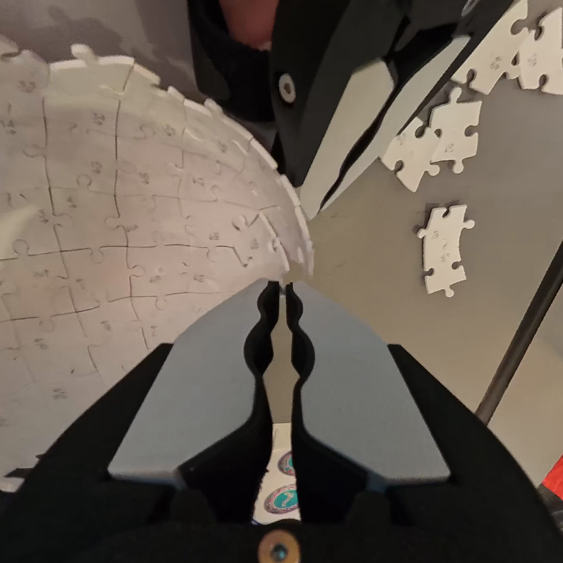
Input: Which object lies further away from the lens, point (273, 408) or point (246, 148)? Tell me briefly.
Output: Point (273, 408).
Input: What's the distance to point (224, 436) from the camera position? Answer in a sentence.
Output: It's about 6.7 cm away.
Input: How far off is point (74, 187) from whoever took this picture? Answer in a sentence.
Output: It's roughly 13.5 cm from the lens.
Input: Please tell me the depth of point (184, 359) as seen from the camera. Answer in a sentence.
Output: The camera is 8.7 cm from point (184, 359).
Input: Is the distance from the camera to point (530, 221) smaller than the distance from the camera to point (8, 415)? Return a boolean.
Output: false
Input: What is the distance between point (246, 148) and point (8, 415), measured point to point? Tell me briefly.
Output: About 11.9 cm.
